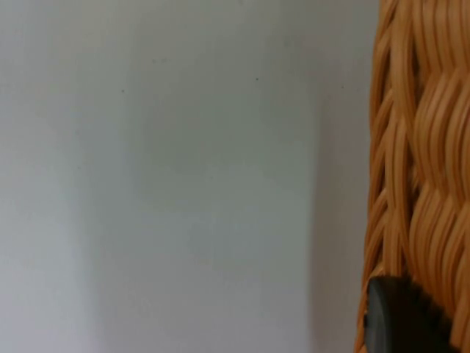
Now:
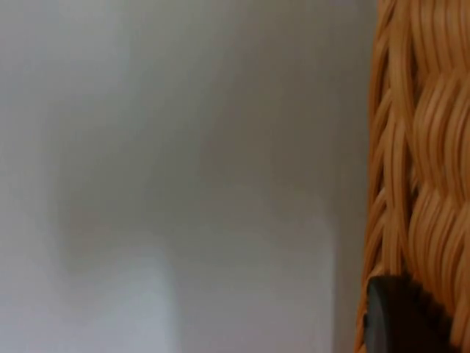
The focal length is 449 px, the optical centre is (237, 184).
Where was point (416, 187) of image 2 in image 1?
moved
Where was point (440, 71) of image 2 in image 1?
moved
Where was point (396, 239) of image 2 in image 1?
moved
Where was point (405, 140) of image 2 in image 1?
moved
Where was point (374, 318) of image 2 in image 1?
on the gripper
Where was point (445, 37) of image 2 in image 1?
moved
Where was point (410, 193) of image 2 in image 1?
moved
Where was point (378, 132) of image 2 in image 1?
moved
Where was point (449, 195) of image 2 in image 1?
moved
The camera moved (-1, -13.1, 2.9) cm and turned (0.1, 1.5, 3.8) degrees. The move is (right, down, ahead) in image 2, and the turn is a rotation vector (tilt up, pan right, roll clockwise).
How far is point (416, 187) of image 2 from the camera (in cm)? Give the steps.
Same point in image 1: it moved, so can't triangulate
Depth by eye ~ 11.9 cm
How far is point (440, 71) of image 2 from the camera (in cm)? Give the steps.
Same point in image 1: it moved, so can't triangulate
Depth by eye ~ 10.7 cm
